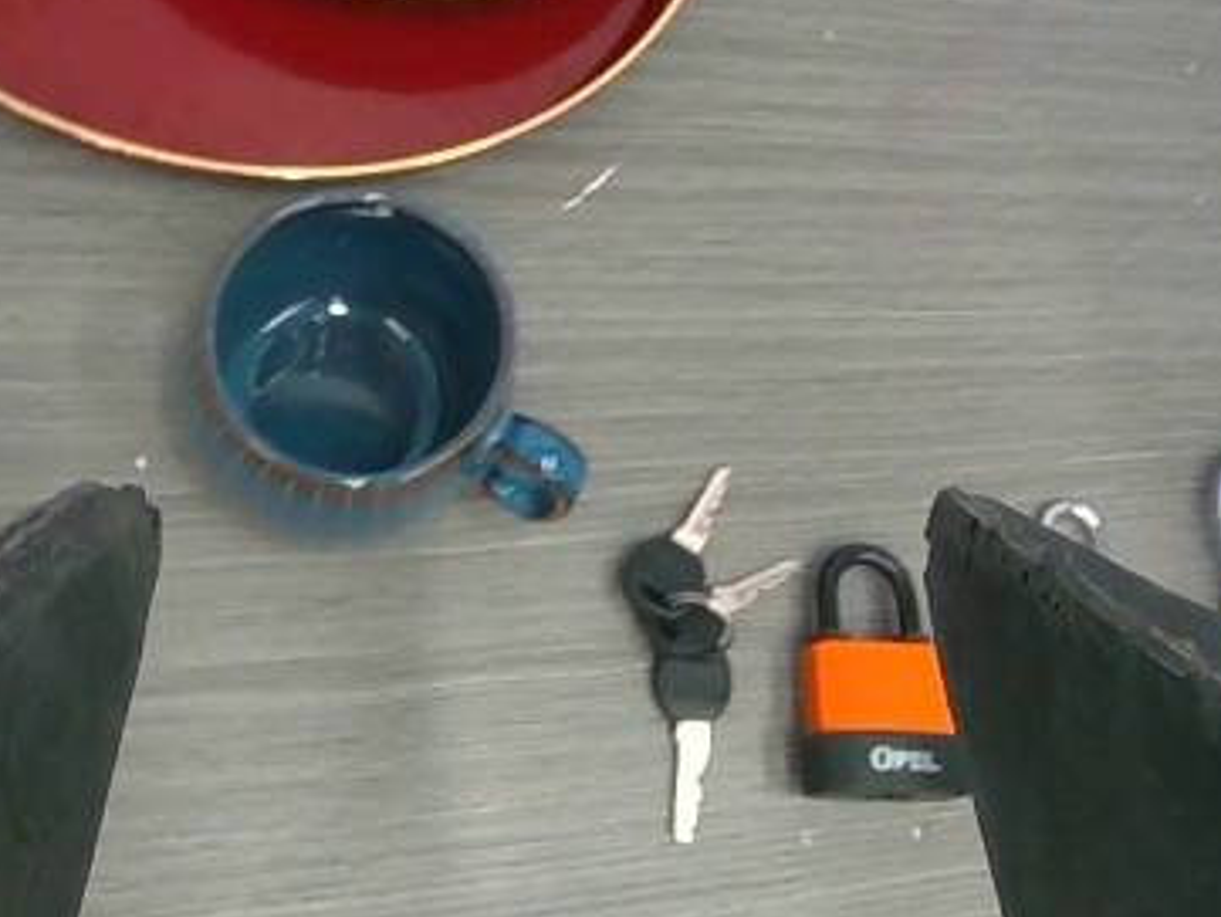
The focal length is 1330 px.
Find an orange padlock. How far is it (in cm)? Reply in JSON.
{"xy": [881, 735], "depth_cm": 35.9}
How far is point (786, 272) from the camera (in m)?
0.427
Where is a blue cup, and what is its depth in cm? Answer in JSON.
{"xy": [353, 356], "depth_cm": 36.7}
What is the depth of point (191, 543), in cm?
35.0
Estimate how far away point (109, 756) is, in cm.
13.6
